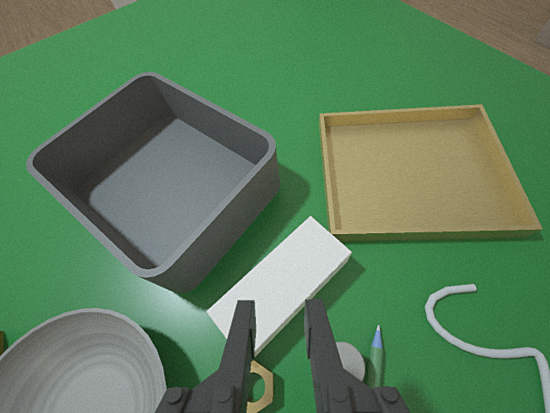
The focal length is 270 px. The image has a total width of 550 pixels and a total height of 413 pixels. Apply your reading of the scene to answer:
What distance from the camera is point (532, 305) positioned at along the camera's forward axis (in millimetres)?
241

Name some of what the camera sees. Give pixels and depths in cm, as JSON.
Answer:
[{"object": "box", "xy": [284, 280], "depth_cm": 23.6}, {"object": "nut", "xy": [269, 391], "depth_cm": 21.4}, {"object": "pen", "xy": [375, 361], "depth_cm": 22.3}, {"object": "tray", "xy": [420, 176], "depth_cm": 30.8}, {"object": "bin", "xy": [161, 178], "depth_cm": 33.7}]

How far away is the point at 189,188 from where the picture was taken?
0.326 m

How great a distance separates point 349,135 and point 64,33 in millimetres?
582

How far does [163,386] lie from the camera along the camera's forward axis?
20.0 centimetres

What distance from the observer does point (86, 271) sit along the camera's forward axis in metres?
0.291

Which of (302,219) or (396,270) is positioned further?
(302,219)

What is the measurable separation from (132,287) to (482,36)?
2.066m

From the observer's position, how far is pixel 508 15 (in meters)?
1.577

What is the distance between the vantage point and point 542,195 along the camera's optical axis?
288 mm

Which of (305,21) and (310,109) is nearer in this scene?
(310,109)

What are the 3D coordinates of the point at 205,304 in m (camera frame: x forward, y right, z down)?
(0.265, -0.068, 0.095)

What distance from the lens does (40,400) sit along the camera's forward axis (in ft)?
0.761

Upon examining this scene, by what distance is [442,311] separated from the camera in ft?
0.803

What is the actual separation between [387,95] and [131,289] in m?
0.395

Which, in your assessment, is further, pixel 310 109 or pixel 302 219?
pixel 310 109

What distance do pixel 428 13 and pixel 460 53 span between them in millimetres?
1702

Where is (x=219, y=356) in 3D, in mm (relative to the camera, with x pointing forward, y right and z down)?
(243, -50, 134)
